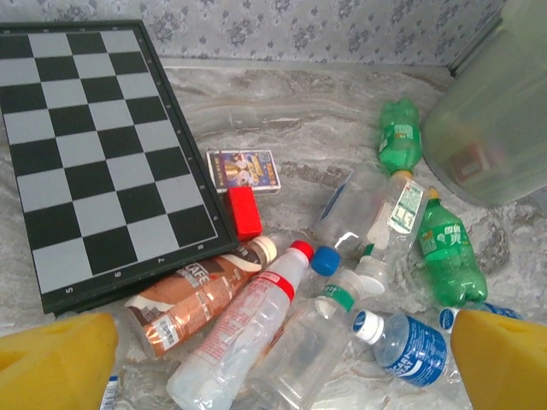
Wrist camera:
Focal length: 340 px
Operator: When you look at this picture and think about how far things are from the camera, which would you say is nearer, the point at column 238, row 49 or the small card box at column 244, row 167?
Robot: Looks like the small card box at column 244, row 167.
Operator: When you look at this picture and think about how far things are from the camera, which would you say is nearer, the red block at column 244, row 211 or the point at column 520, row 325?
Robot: Looks like the point at column 520, row 325.
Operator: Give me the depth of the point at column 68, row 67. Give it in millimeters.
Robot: Depth: 393 mm.
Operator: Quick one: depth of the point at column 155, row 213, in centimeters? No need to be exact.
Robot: 34 cm.
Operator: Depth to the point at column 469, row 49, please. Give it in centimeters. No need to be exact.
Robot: Roughly 74 cm from the viewpoint.
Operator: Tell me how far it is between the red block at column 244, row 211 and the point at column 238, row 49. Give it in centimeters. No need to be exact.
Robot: Around 32 cm, point to point.
